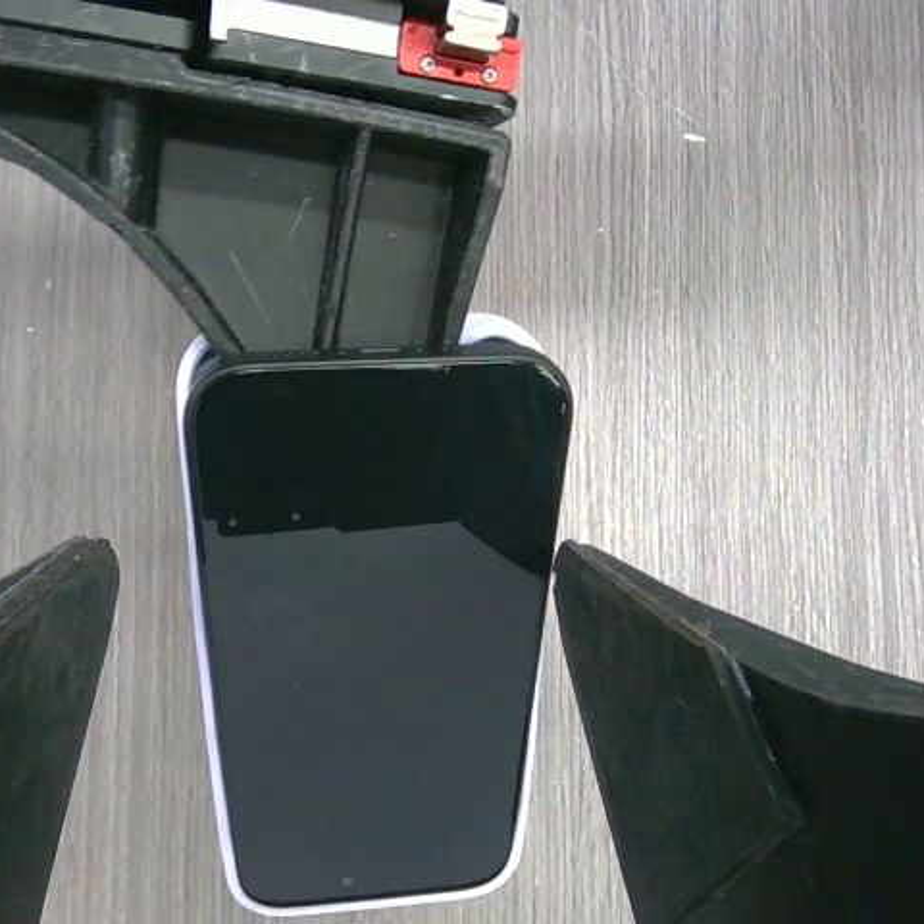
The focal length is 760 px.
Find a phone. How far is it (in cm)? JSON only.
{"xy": [374, 495], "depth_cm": 14.0}
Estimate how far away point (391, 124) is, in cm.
11.7
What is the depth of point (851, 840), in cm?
6.5
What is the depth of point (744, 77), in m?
0.31
